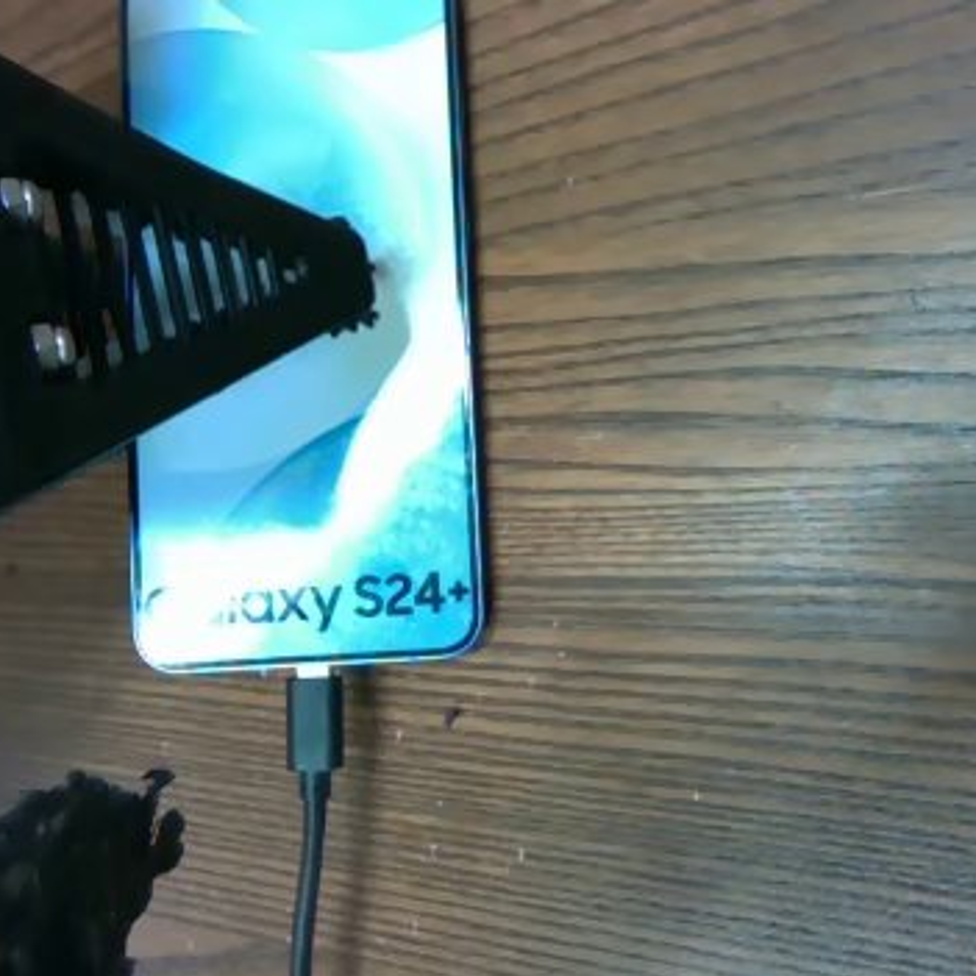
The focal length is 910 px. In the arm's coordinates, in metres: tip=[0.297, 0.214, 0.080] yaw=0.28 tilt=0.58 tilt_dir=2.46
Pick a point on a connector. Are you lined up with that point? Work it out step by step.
Connector: pixel (315, 727)
Spot straight below the gripper: (753, 687)
Offset right in the picture ≈ -0.098 m
Offset up in the picture ≈ -0.015 m
Picture right, in the arm's axes = (cos(yaw), sin(yaw)) = (cos(0.28), sin(0.28)) = (0.961, 0.276)
Picture up, in the arm's axes = (-sin(yaw), cos(yaw)) = (-0.276, 0.961)
Move = offset right * picture right + offset up * picture up = -0.098 * (0.961, 0.276) + (-0.015) * (-0.276, 0.961) = (-0.090, -0.041) m
Target = tip + move = (0.297, 0.214) + (-0.090, -0.041) = (0.207, 0.173) m
Length of the move = sqrt((-0.090)^2 + (-0.041)^2) = 0.099 m
Lined up (within 0.02 m)? 0.099 >= 0.02, so no
